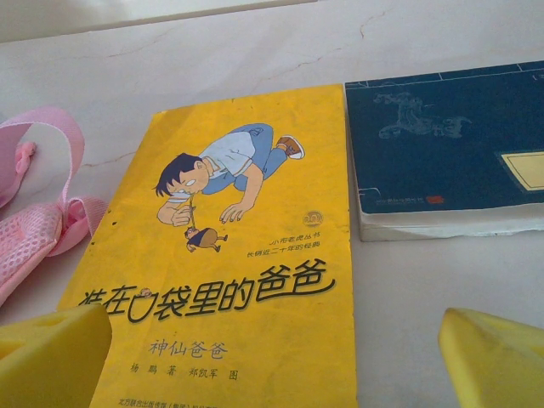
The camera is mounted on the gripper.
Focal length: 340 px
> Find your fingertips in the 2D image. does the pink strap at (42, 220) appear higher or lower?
Higher
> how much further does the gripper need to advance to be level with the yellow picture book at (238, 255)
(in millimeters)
64
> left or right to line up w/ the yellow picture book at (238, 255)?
left
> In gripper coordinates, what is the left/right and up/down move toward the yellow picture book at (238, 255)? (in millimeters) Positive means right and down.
[-17, 22]
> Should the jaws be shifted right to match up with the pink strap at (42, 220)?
Nope
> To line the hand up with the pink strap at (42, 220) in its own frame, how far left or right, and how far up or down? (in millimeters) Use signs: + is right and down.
[-131, 21]
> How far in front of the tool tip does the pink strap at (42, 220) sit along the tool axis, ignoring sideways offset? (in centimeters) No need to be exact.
9
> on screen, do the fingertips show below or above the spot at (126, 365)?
Above
